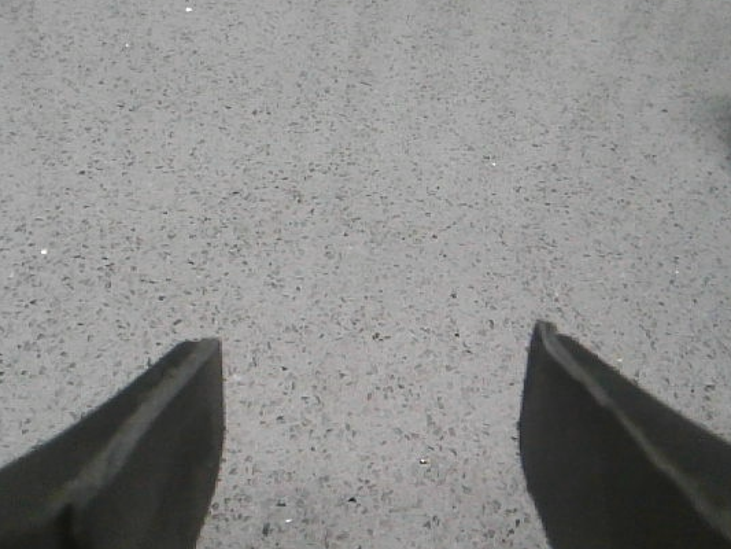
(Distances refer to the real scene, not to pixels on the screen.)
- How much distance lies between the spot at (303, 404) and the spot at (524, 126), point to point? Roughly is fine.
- ~8 inches
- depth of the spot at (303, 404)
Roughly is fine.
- 10 inches.
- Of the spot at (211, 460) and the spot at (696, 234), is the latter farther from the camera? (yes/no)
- yes
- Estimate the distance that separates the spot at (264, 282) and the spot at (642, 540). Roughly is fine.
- I'd say 8 inches.
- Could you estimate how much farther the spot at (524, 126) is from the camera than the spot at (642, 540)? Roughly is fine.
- Around 11 inches, I think.
